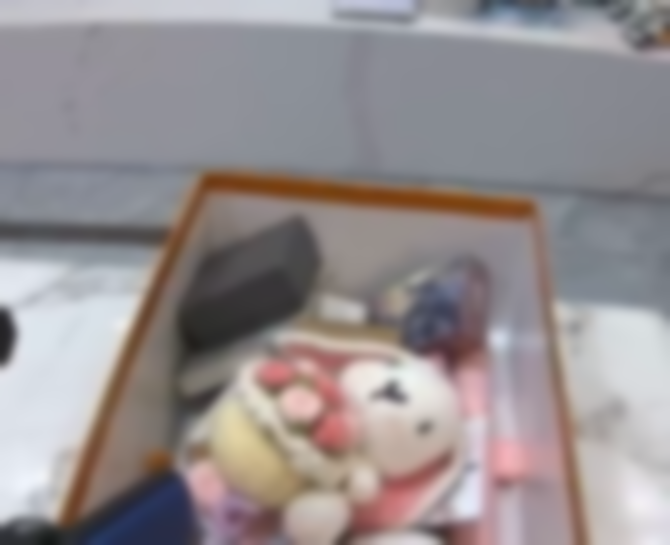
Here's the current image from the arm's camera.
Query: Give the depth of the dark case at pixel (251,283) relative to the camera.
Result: about 17.5 in
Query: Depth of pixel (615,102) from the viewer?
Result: about 53.7 in
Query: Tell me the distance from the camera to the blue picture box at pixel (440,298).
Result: about 18.1 in
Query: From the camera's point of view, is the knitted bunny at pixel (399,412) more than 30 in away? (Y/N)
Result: N
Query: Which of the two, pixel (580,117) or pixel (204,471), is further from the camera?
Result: pixel (580,117)
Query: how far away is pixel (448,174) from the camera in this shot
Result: about 58.4 in
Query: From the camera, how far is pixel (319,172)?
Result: about 58.9 in
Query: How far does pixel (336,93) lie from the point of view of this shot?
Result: about 54.9 in
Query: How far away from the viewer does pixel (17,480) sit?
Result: about 17.1 in
